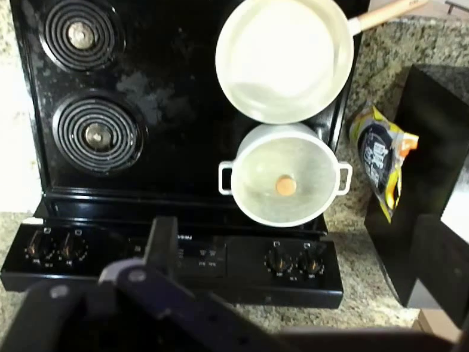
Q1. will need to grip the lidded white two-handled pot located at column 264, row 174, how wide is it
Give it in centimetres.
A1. Maybe 24.1 centimetres.

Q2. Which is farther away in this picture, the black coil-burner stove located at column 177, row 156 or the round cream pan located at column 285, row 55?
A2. The black coil-burner stove is the farther one.

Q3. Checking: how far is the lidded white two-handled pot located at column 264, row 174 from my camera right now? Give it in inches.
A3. Estimated at 40.0 inches.

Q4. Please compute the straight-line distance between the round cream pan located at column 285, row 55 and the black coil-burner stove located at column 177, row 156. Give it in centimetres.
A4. About 36.1 centimetres.

